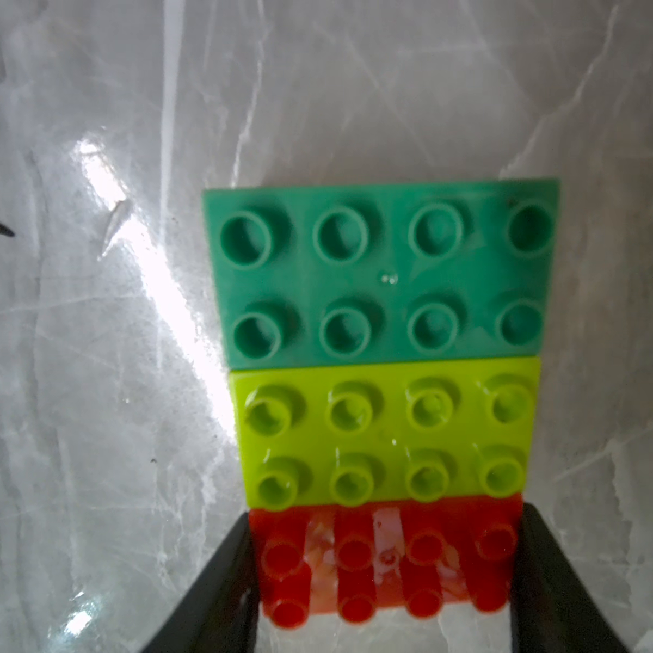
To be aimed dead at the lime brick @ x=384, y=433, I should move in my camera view up.
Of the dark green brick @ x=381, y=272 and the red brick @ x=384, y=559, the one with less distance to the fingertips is the red brick.
